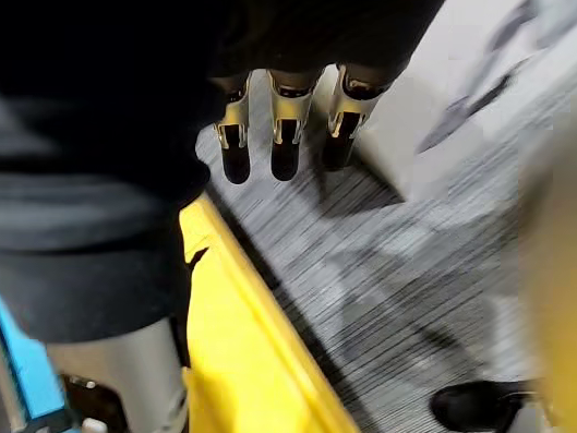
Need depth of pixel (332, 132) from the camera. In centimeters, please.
15 centimeters
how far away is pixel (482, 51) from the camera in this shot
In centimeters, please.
29 centimeters
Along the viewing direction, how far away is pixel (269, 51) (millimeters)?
67 millimeters
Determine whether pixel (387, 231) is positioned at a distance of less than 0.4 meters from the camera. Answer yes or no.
no
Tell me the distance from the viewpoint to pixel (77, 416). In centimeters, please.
7 centimeters
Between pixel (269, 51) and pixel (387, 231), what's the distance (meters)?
0.52 meters
